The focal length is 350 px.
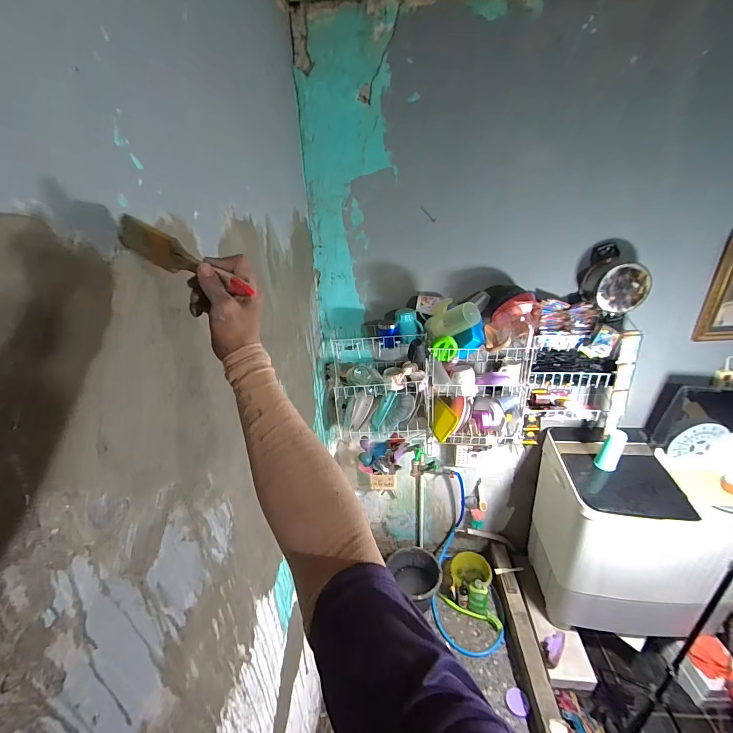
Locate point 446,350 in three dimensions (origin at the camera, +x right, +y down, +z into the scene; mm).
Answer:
(317, -63, 1383)

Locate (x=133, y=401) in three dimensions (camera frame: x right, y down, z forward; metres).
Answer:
(-0.305, 0.046, 0.457)

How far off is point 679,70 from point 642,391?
1228mm

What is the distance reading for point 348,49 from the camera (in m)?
1.161

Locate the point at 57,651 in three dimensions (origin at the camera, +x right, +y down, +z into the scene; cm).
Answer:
(-31.2, 28.8, 35.3)

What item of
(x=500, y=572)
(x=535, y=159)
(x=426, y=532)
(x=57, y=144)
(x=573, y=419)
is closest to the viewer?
(x=57, y=144)

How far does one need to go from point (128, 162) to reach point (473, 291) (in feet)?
4.094

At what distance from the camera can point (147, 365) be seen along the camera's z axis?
480 millimetres

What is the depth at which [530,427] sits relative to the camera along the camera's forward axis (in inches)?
63.84

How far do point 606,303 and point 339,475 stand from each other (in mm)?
1415

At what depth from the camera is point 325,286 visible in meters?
1.539

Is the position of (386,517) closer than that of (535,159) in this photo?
No

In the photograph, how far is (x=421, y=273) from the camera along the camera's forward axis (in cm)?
149.3

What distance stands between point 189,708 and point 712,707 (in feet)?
6.665

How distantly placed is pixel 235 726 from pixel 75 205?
3.253ft

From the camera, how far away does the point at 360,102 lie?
122.7cm

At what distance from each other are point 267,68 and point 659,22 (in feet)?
3.780

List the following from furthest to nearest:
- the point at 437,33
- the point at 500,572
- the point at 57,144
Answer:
the point at 500,572 > the point at 437,33 > the point at 57,144

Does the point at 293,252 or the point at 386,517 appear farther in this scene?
the point at 386,517

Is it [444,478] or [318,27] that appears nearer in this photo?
[318,27]

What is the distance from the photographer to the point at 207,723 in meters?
0.626

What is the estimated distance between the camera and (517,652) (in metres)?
1.668

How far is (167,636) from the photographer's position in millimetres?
517
